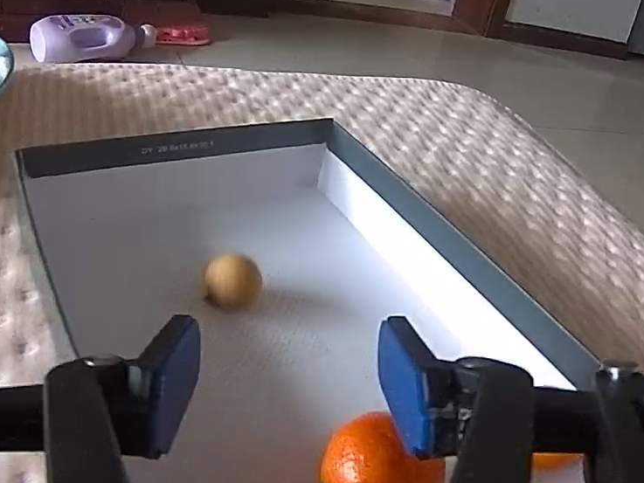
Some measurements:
If a sheet slid horizontally across the camera's lens and covered the small brown round fruit near (231,276) before the orange fruit near (367,465), which side did it come in from, left or right?
Left.
After mirroring the image left-to-right, would the orange fruit near (367,465) sit to the right or left of the small brown round fruit near (231,276)?
Left.
Suppose a radar at the camera lens pinged once. Would the echo off the small brown round fruit near (231,276) arrive before the echo off the orange fruit near (367,465)?
No.
